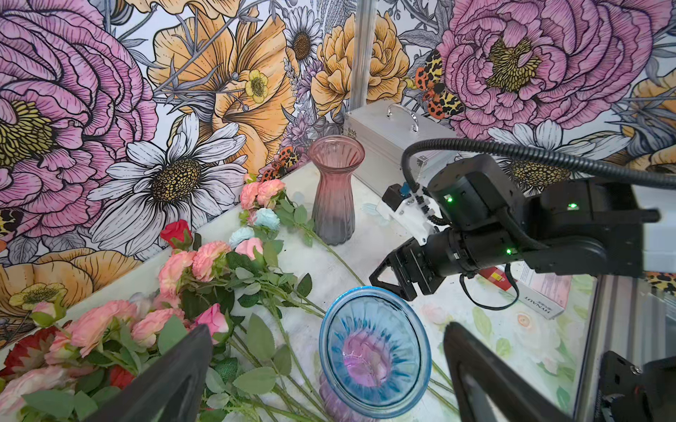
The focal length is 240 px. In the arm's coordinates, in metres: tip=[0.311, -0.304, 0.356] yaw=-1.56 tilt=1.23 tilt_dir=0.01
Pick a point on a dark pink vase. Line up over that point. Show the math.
Dark pink vase: pixel (335, 204)
Going straight down, the gripper lands at: (327, 391)
Error right in the image ≈ 0.012 m
Error up in the image ≈ 0.292 m
Image right, in the arm's axes = (cos(yaw), sin(yaw)) = (cos(-1.56), sin(-1.56)) = (0.011, -1.000)
Image up, in the arm's axes = (-sin(yaw), cos(yaw)) = (1.000, 0.011)
Move = error right × image right + error up × image up = 0.012 × (0.011, -1.000) + 0.292 × (1.000, 0.011) = (0.292, -0.009) m
New position = tip + move = (0.311, -0.304) + (0.292, -0.009) = (0.603, -0.313) m
Length of the move = √(0.292² + (-0.009)²) = 0.292 m
Lined up already (within 0.02 m)? 0.292 ≥ 0.02, so no
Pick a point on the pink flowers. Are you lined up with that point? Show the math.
Pink flowers: pixel (210, 256)
Going straight down, the gripper lands at: (327, 391)
Error right in the image ≈ -0.209 m
Error up in the image ≈ 0.199 m
Image right, in the arm's axes = (cos(yaw), sin(yaw)) = (cos(-1.56), sin(-1.56)) = (0.011, -1.000)
Image up, in the arm's axes = (-sin(yaw), cos(yaw)) = (1.000, 0.011)
Move = error right × image right + error up × image up = -0.209 × (0.011, -1.000) + 0.199 × (1.000, 0.011) = (0.197, 0.211) m
New position = tip + move = (0.311, -0.304) + (0.197, 0.211) = (0.508, -0.093) m
Length of the move = √(0.197² + 0.211²) = 0.289 m
Lined up (within 0.02 m)? 0.289 ≥ 0.02, so no
